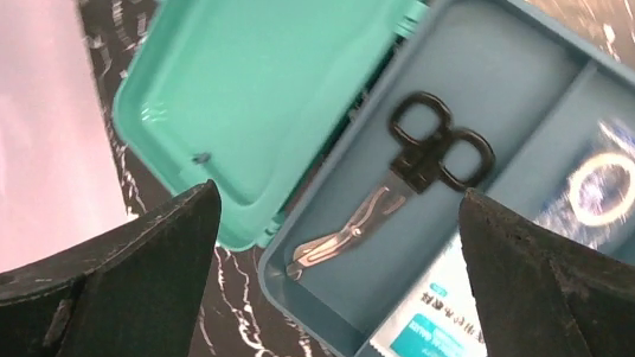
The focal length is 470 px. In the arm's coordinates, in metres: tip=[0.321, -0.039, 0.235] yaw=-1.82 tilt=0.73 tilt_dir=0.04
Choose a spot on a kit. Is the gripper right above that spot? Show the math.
Kit: at (283, 18)
Where the gripper would land: (393, 131)
Error right in the picture ≈ -0.077 m
Error up in the picture ≈ 0.065 m
Picture right, in the arm's axes = (cos(yaw), sin(yaw)) = (cos(-1.82), sin(-1.82)) = (-0.247, -0.969)
Picture up, in the arm's axes = (-sin(yaw), cos(yaw)) = (0.969, -0.247)
Move = error right × picture right + error up × picture up = -0.077 × (-0.247, -0.969) + 0.065 × (0.969, -0.247) = (0.082, 0.059) m
New position = tip + move = (0.321, -0.039) + (0.082, 0.059) = (0.403, 0.020) m
Distance to move = √(0.082² + 0.059²) = 0.101 m
Lined up (within 0.02 m)? 0.101 ≥ 0.02, so no
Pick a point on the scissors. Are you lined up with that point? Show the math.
Scissors: at (417, 166)
Where the gripper would land: (393, 131)
Error right in the picture ≈ 0.014 m
Error up in the picture ≈ -0.019 m
Picture right, in the arm's axes = (cos(yaw), sin(yaw)) = (cos(-1.82), sin(-1.82)) = (-0.247, -0.969)
Picture up, in the arm's axes = (-sin(yaw), cos(yaw)) = (0.969, -0.247)
Move = error right × picture right + error up × picture up = 0.014 × (-0.247, -0.969) + (-0.019) × (0.969, -0.247) = (-0.022, -0.009) m
New position = tip + move = (0.321, -0.039) + (-0.022, -0.009) = (0.299, -0.048) m
Distance to move = √((-0.022)² + (-0.009)²) = 0.024 m
Lined up (within 0.02 m)? 0.024 ≥ 0.02, so no
